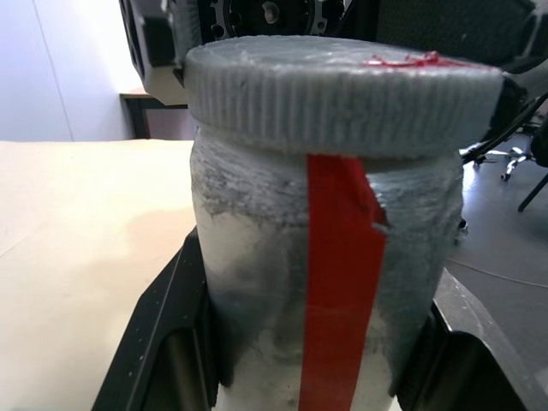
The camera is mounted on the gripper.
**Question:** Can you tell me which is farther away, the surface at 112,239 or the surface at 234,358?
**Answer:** The surface at 112,239

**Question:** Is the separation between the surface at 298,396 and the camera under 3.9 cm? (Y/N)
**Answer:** N

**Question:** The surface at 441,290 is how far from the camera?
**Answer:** 6.4 cm

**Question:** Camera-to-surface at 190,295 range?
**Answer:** 6.1 cm

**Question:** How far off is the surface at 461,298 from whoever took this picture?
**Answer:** 6.3 cm

